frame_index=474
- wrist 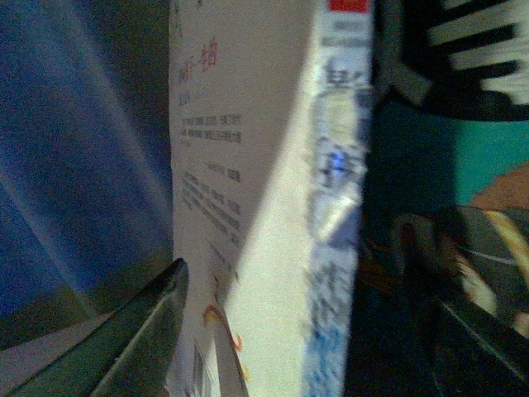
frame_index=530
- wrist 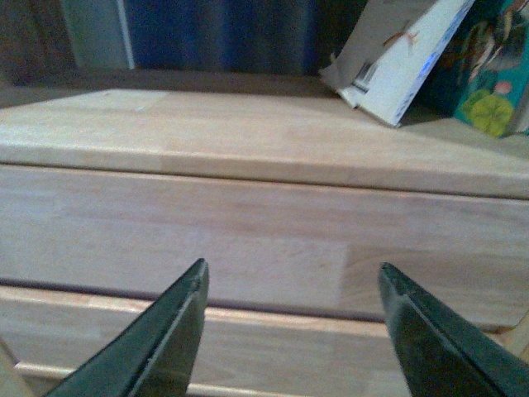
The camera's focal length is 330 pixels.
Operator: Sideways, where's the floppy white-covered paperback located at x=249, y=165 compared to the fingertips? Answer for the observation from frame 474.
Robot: 1.2 cm to the left
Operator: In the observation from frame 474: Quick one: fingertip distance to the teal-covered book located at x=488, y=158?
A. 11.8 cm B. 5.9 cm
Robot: B.
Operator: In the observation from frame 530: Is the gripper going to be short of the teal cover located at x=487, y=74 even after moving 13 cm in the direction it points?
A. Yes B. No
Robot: A.
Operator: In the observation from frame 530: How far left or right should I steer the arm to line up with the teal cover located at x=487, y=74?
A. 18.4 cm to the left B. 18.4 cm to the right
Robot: B.
